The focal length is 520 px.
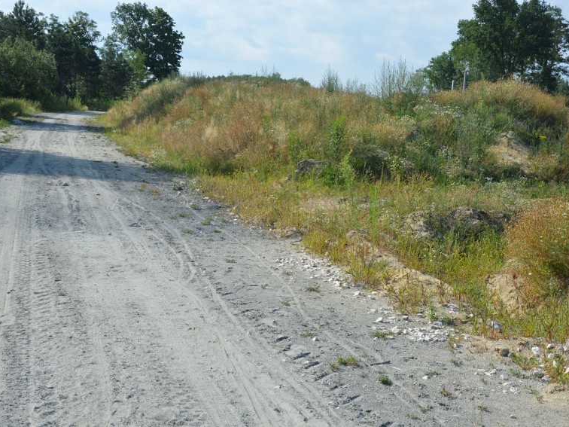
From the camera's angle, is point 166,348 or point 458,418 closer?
point 458,418

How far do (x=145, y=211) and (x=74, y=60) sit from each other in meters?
63.1

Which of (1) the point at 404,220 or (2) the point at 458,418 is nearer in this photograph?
(2) the point at 458,418

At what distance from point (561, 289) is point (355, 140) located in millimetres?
7455

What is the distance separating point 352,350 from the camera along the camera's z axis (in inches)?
180

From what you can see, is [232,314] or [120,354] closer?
[120,354]

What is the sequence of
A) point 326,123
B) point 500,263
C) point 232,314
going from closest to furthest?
point 232,314
point 500,263
point 326,123

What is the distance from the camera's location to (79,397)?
3599 millimetres

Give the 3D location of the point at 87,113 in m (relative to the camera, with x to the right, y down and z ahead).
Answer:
(-16.77, -8.53, 44.19)

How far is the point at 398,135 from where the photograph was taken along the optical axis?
43.2 ft

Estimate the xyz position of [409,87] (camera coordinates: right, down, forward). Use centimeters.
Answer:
(387, -389, 1611)

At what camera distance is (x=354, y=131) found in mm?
13037

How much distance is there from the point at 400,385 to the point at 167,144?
14.5 meters

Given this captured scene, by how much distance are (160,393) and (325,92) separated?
1522cm

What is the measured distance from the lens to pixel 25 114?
3366 cm

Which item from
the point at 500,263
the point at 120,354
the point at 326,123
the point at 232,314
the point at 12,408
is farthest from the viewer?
the point at 326,123

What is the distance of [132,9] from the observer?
70.1 metres

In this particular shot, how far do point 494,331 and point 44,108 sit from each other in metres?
45.3

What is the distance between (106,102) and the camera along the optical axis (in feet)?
204

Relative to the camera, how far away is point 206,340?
464cm

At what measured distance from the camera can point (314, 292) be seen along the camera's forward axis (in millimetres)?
6132

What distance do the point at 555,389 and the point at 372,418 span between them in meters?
1.50

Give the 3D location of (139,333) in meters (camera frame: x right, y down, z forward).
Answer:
(-1.31, 1.08, 4.69)
